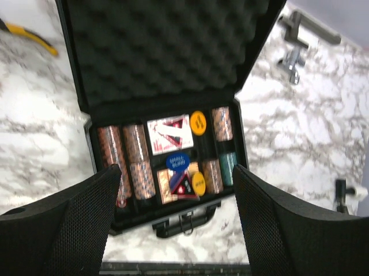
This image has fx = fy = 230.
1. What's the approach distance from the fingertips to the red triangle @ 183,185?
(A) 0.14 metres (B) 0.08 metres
(A) 0.14 metres
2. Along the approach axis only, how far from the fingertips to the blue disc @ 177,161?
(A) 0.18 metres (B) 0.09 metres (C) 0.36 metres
(A) 0.18 metres
